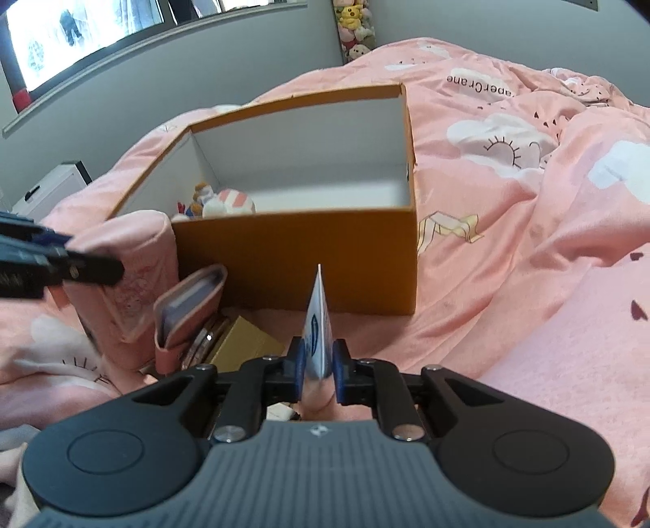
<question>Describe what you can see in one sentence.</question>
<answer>My black gripper is holding a thin, pale pointed item above a bed with pink cloud-patterned bedding, where an open orange-brown box with a white interior sits near some pink pouches and other small items.</answer>
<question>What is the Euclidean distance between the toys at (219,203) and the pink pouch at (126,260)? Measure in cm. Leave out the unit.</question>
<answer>15.7</answer>
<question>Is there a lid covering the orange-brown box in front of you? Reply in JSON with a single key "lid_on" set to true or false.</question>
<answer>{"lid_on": false}</answer>
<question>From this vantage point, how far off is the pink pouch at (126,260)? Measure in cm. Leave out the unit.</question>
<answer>16.3</answer>
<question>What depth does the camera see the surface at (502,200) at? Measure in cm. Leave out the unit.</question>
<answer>28.4</answer>
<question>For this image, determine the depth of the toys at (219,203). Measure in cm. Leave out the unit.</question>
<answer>30.4</answer>
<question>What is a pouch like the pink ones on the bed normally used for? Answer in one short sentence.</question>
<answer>It is used for storing and carrying small items.</answer>
